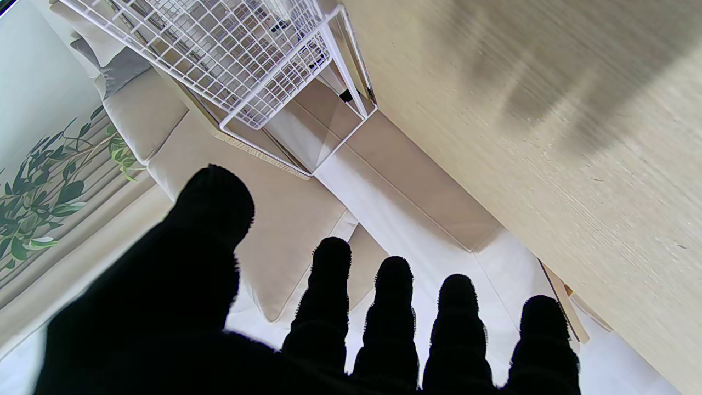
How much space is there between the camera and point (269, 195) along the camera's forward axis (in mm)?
553

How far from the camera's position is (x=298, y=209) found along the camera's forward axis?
55.1cm

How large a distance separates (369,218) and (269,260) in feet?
0.66

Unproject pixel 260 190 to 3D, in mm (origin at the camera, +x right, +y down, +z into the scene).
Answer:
(-178, -18, 554)

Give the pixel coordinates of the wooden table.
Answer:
(548, 137)

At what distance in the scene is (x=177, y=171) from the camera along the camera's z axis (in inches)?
20.88

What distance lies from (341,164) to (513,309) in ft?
1.26

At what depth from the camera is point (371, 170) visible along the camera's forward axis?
51.6 centimetres

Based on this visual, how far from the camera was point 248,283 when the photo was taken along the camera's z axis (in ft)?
1.80

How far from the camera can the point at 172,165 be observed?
0.53 meters

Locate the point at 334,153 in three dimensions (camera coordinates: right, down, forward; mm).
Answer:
(-39, -82, 528)

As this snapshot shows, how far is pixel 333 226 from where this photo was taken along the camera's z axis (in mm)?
551

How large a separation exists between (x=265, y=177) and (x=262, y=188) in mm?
22

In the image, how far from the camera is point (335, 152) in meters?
0.53
